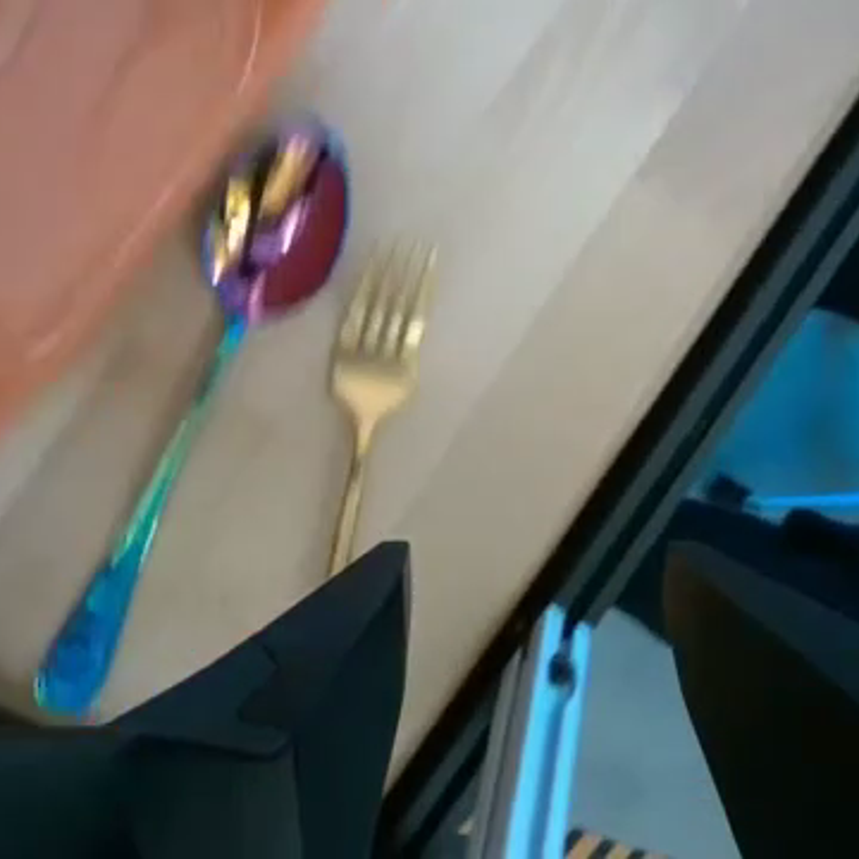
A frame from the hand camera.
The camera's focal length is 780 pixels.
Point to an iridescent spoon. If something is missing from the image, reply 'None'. x=182, y=435
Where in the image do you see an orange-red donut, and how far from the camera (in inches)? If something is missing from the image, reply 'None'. None
